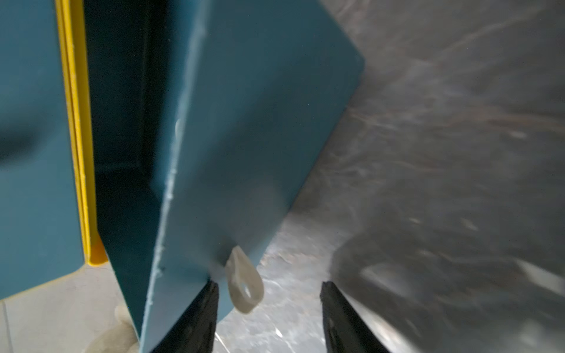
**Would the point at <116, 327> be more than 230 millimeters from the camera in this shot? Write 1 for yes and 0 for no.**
1

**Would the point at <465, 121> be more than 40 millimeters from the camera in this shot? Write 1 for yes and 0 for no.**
1

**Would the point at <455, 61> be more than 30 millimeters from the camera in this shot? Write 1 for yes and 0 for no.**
1

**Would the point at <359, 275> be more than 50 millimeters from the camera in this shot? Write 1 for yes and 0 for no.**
1

